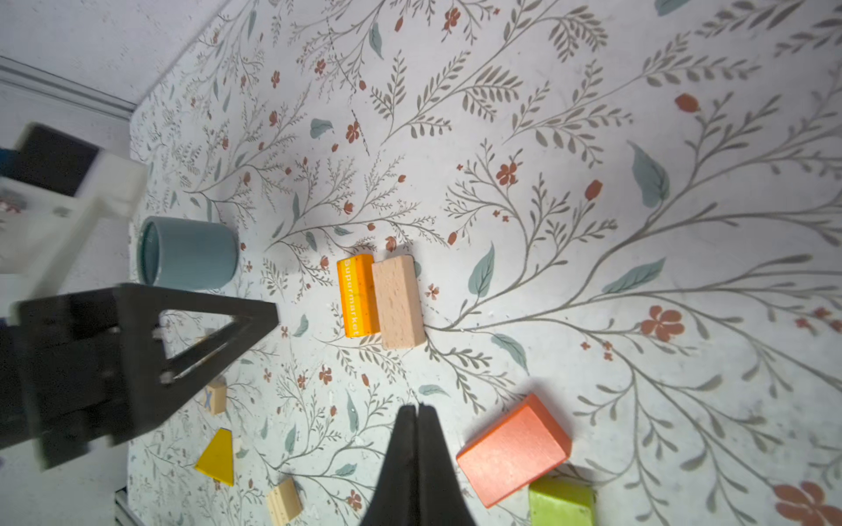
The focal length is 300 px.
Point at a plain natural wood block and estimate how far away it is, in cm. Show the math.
Position in the image: (396, 286)
Opposite edges: (377, 305), (420, 299)
Size in pixels = √((420 − 377)² + (305 − 299)²) = 43 px
Physical size ≈ 3.1 cm
Distance = focal length × physical size ÷ size in pixels = 300 × 3.1 ÷ 43 = 21.6 cm
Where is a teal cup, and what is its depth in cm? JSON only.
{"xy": [185, 250], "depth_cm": 30.4}
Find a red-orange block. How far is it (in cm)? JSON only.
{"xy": [524, 444], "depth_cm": 15.9}
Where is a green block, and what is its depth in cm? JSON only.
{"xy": [559, 501], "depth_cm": 14.9}
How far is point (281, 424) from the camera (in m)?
0.30
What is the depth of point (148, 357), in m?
0.14
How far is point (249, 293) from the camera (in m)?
0.34
